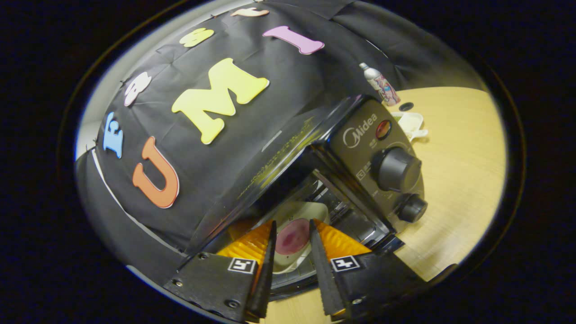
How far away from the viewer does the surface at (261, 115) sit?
49.7 cm

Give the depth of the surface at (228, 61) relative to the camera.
41.5 cm

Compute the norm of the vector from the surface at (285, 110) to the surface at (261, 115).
9.1 cm

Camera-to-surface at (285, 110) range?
50.5 cm

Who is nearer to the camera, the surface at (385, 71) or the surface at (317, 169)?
The surface at (317, 169)

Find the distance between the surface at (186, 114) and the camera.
44.2 cm

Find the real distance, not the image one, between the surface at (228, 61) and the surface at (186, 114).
30.1 cm

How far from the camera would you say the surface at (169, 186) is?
46.3 cm

